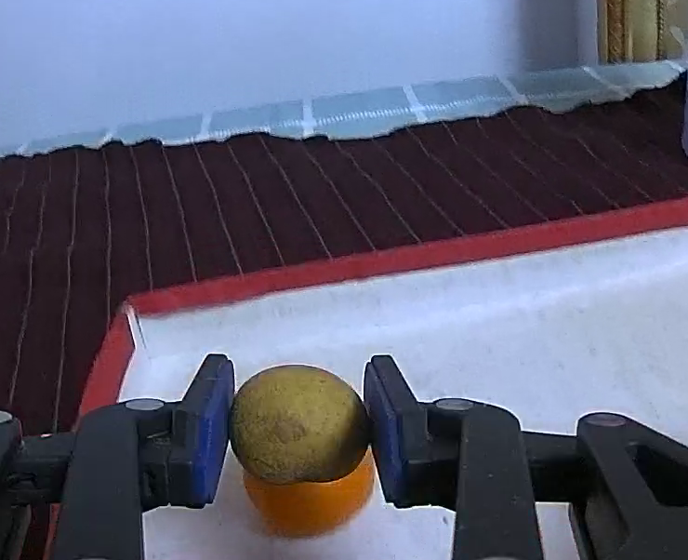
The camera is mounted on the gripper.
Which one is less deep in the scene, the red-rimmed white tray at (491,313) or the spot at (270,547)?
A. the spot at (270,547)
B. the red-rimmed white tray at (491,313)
A. the spot at (270,547)
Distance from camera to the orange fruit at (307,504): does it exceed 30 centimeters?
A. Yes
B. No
B. No
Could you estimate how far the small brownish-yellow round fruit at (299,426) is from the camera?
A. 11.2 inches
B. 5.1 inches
B. 5.1 inches
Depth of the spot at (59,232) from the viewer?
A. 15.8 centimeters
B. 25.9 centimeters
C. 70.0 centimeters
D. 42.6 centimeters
D. 42.6 centimeters
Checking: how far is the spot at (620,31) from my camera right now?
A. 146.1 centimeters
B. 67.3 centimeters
B. 67.3 centimeters
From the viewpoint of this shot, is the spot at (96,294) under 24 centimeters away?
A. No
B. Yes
A. No
